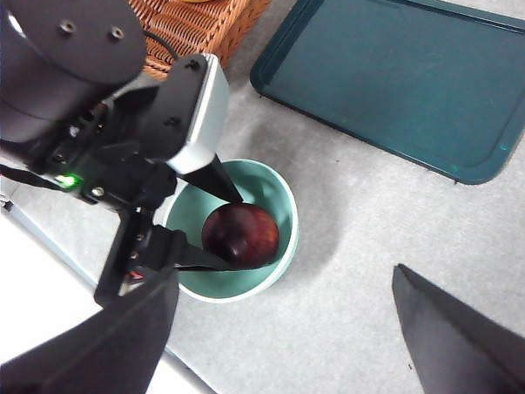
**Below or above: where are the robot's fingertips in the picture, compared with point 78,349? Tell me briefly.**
The robot's fingertips appear above point 78,349 in the picture.

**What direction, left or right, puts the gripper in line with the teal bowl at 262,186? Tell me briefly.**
Left, as far as I can tell.

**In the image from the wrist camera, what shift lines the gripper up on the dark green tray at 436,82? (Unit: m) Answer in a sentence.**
0.140 m to the right and 0.027 m up should do it.

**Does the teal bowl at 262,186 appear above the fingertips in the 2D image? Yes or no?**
Yes.

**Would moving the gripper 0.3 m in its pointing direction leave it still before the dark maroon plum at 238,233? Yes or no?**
no

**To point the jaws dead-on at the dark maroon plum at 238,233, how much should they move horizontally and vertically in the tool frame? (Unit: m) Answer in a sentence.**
In the gripper's own frame, pointing the fingers straight at the dark maroon plum at 238,233 calls for a shift of 0.037 m to the left and 0.076 m down.

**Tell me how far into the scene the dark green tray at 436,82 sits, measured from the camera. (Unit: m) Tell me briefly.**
0.366 m, roughly.

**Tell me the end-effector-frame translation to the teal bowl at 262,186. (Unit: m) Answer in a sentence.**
The fingertips will meet the teal bowl at 262,186 after a gripper-frame move of 0.021 m to the left, 0.058 m down and 0.223 m forward.

